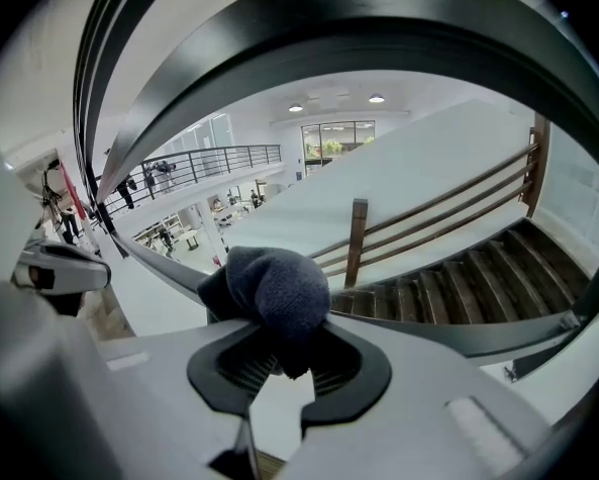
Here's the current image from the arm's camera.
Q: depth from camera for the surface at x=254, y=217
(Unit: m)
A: It's about 2.14 m away.
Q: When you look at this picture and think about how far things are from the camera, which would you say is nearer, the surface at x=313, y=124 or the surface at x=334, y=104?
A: The surface at x=334, y=104 is in front.
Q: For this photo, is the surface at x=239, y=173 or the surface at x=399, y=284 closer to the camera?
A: That's the surface at x=399, y=284.
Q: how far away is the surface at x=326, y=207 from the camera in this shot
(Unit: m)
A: Its depth is about 1.61 m.
